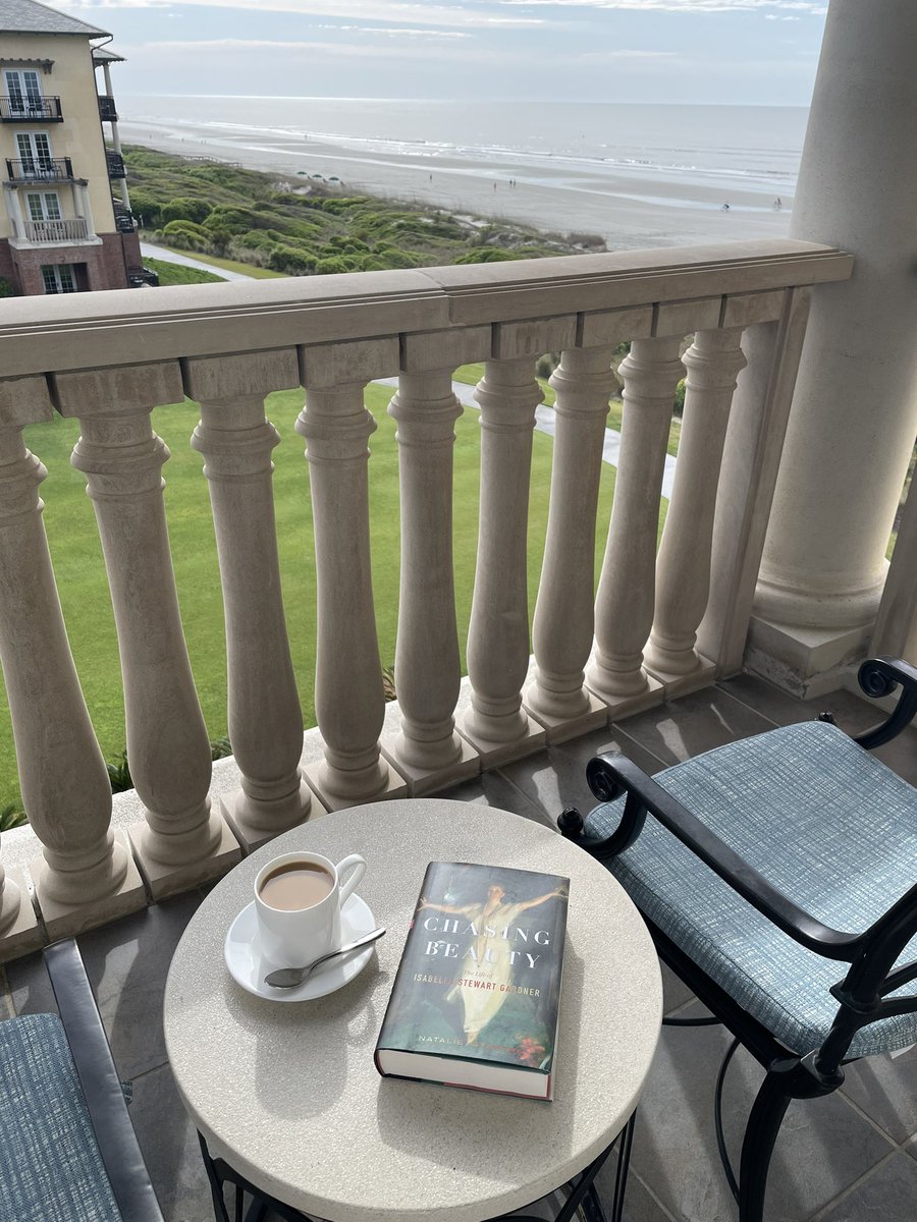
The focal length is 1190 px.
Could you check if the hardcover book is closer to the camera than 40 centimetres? no
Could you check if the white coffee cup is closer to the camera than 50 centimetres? no
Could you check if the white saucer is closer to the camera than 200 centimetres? yes
